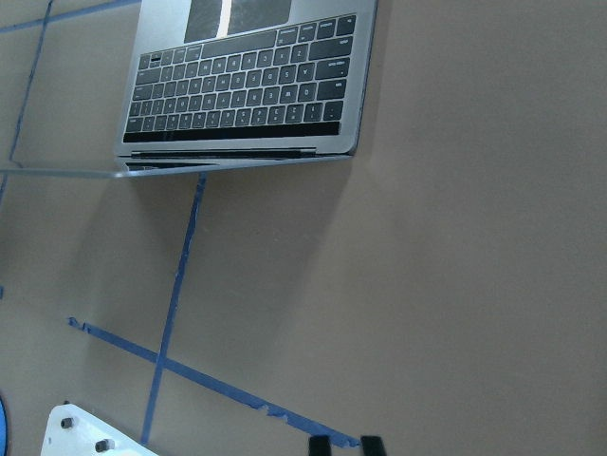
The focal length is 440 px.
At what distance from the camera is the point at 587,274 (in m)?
0.259

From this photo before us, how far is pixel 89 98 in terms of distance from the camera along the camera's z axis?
56.5 cm

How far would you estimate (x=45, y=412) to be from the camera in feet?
1.647

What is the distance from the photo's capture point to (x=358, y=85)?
1.151 ft

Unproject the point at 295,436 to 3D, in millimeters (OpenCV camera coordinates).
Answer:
(-7, 161, 337)

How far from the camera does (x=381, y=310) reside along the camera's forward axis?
31.9cm

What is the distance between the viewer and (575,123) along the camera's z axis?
10.83 inches

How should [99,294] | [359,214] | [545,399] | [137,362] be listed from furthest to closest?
[99,294]
[137,362]
[359,214]
[545,399]

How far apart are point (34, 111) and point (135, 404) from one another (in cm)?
45.7

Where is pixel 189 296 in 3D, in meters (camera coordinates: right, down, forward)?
(-0.110, 0.067, 0.418)

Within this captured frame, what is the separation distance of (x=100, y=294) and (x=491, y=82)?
43.8 centimetres

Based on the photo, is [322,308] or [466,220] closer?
[466,220]

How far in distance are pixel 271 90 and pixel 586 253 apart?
0.278 metres

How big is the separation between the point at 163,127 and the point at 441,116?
290 millimetres

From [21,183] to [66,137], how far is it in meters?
0.112

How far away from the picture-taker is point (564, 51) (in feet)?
0.935

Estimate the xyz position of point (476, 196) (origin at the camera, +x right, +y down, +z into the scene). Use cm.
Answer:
(11.7, -2.1, 29.9)

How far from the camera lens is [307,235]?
36.2 centimetres

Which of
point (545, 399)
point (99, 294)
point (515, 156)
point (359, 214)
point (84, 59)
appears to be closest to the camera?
point (545, 399)

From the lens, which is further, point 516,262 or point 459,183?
point 459,183

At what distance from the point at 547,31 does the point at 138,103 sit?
40.5 centimetres

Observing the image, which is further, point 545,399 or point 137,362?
point 137,362

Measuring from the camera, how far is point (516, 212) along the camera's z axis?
28.4 centimetres
